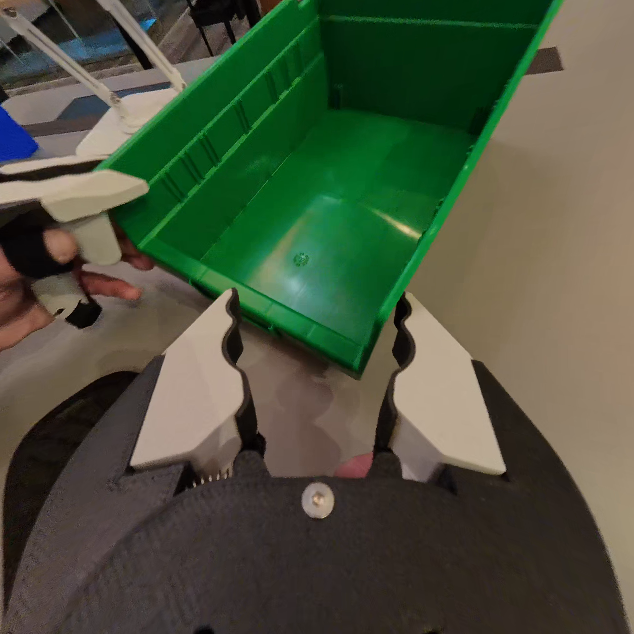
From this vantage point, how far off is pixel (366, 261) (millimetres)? 230
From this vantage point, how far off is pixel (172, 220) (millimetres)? 220
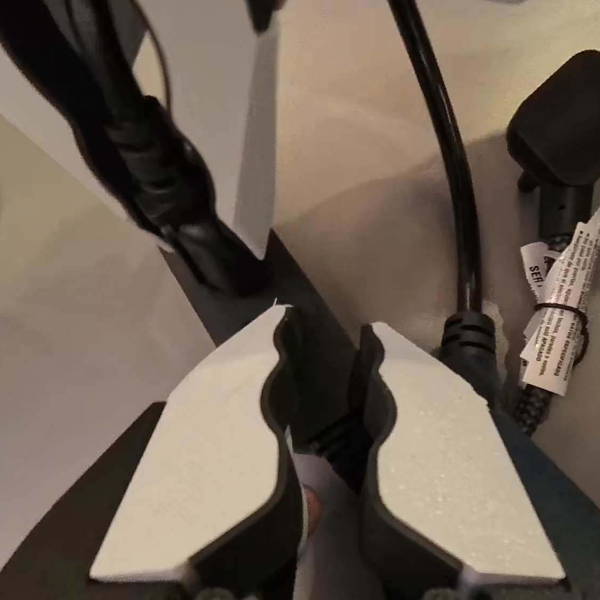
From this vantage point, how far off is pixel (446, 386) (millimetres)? 95
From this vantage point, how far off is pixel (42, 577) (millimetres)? 59
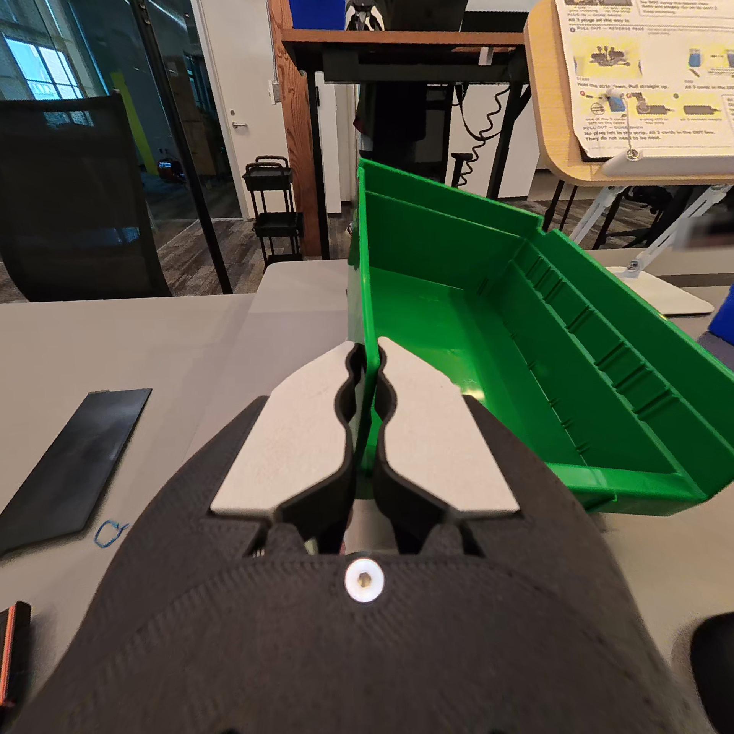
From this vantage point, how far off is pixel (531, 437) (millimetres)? 234
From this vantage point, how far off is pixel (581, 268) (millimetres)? 259
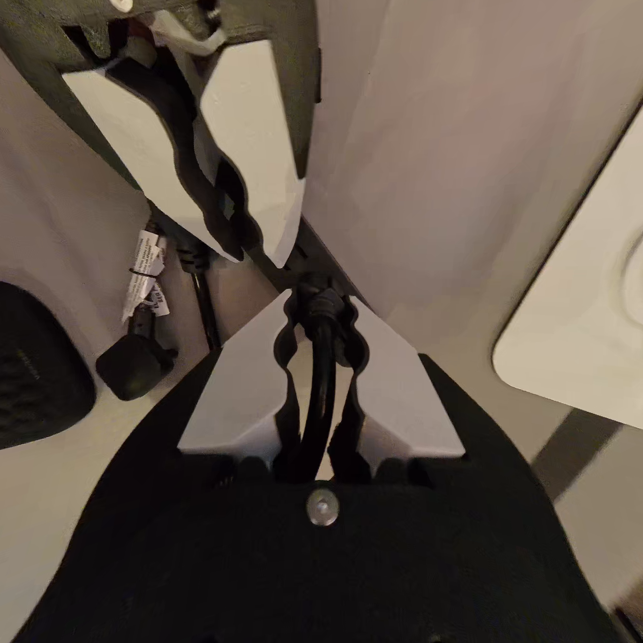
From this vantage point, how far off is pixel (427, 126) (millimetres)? 155
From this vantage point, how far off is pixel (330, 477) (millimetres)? 240
